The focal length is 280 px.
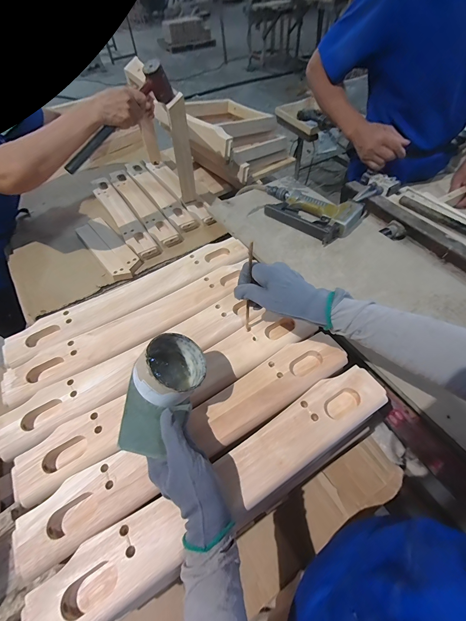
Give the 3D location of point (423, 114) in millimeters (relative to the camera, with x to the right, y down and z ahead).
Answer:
(560, -577, 808)

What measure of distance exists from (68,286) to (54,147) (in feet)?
1.120

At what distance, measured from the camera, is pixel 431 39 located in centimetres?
67.5

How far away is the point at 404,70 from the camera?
735 millimetres

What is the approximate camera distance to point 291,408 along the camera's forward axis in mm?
400

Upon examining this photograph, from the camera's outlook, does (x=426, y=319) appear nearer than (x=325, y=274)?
Yes

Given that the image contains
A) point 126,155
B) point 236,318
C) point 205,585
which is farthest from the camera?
point 126,155

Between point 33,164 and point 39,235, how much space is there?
1.543 feet

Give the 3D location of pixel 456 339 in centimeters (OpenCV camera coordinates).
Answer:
(23.6, 3.0, 29.1)

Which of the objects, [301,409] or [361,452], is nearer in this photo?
[301,409]

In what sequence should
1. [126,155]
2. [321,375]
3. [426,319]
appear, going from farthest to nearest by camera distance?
1. [126,155]
2. [321,375]
3. [426,319]

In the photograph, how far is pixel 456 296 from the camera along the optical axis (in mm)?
524

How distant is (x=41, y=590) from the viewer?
29.7cm

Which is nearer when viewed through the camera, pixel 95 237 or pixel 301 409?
pixel 301 409

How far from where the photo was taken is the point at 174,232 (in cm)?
84.3

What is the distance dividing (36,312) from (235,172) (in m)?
0.776

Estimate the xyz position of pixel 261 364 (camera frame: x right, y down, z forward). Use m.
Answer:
(0.045, 0.087, 0.444)

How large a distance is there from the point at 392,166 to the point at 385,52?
1.157 ft

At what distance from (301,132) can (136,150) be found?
1.082 metres

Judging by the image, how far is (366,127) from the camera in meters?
0.778

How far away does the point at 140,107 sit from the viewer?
644 millimetres

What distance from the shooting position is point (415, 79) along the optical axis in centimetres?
74.2

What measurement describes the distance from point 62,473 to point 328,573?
0.363 metres
